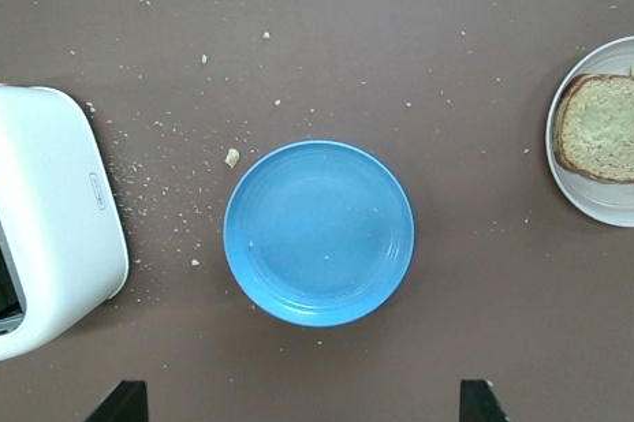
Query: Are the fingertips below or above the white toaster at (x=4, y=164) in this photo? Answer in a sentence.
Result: In the photo, the fingertips are below the white toaster at (x=4, y=164).
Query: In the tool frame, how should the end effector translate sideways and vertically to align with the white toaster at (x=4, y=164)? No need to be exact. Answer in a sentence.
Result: The in-plane displacement from the gripper axis to the white toaster at (x=4, y=164) amounts to 24 centimetres left and 6 centimetres up.
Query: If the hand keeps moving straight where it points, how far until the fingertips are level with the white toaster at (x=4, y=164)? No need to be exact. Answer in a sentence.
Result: The along-axis distance from the fingertips to the white toaster at (x=4, y=164) works out to 24 centimetres.
